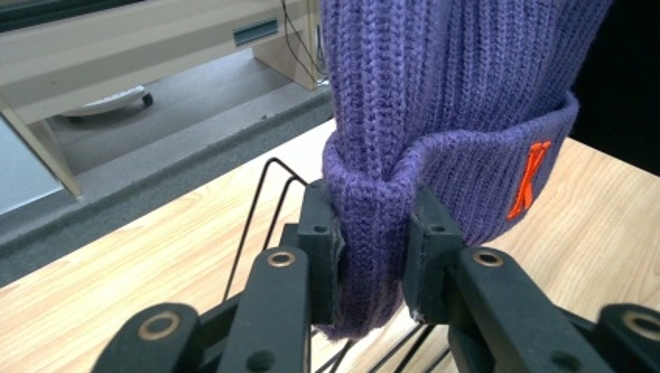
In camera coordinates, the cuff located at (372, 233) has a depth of 0.08m.
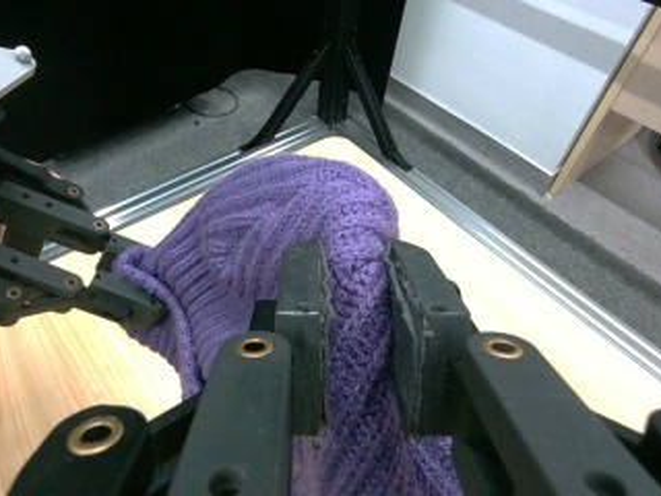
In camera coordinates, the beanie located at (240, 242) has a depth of 0.16m.
